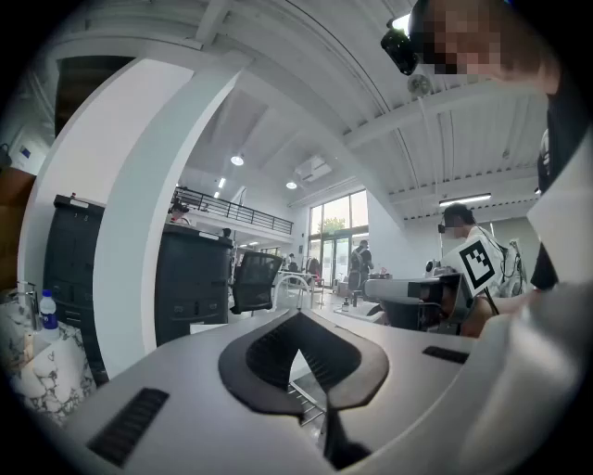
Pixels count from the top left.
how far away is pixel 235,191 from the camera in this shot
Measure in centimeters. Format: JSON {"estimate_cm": 630.8}
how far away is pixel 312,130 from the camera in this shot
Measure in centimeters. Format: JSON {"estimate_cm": 134.5}
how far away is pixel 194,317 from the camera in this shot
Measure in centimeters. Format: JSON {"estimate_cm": 67.8}
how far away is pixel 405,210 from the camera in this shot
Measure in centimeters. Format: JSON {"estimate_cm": 340.9}
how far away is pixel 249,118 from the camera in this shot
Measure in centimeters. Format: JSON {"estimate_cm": 381.7}
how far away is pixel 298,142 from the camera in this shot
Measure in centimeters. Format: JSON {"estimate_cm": 439.1}
